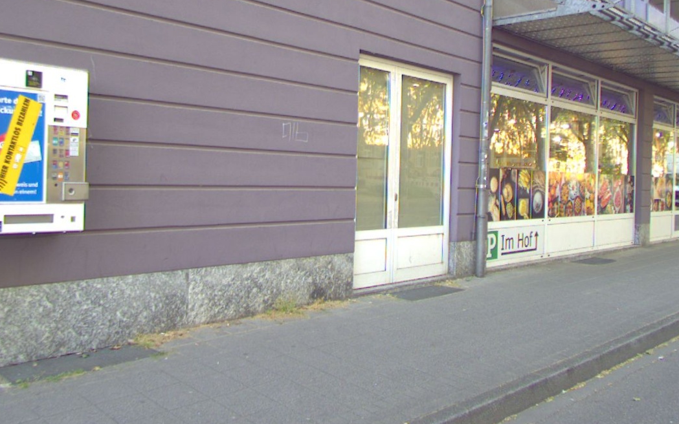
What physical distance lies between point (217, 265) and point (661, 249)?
32.3 feet

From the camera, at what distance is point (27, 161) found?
3792 millimetres

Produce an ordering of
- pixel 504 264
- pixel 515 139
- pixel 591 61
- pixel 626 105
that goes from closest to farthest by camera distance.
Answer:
1. pixel 504 264
2. pixel 591 61
3. pixel 626 105
4. pixel 515 139

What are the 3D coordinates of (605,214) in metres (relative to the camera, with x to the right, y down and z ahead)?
(4.70, 0.03, 11.91)

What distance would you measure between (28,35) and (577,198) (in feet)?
29.8

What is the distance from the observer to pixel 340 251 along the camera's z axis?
6.46 m

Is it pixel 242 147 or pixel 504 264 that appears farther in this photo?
pixel 504 264

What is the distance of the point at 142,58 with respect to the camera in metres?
4.64

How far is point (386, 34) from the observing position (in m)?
6.79

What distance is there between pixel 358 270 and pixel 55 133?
3.71 meters

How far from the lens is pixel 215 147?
5.21m

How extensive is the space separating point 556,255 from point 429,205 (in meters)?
3.38

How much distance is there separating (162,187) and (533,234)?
6.53 m

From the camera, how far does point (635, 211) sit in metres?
13.0

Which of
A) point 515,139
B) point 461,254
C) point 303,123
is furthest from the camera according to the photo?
point 515,139

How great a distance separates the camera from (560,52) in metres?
9.96

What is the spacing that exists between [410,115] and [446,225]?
1471 millimetres

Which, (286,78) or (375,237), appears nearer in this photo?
(286,78)

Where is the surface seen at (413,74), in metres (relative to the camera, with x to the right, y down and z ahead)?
(0.85, -1.53, 7.46)

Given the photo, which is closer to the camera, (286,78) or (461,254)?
(286,78)

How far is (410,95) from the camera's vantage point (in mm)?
7470

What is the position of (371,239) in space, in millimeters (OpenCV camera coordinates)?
(340, 277, 6995)

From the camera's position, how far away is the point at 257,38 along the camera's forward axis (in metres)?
5.48
